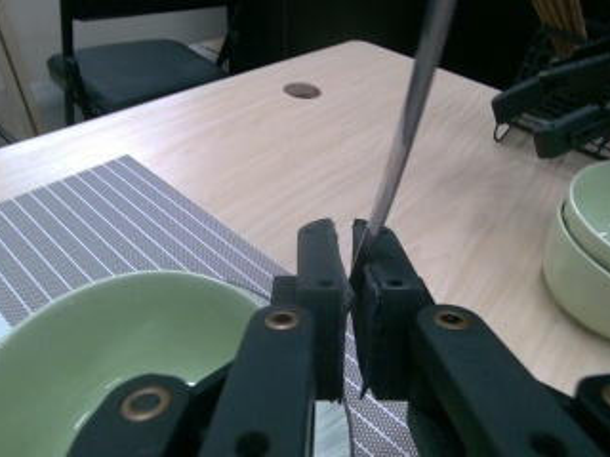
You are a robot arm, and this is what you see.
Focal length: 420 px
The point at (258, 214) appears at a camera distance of 344 mm.
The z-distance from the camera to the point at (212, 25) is 1737 mm.
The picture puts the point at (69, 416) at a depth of 182 mm.
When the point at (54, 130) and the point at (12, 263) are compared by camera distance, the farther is the point at (54, 130).
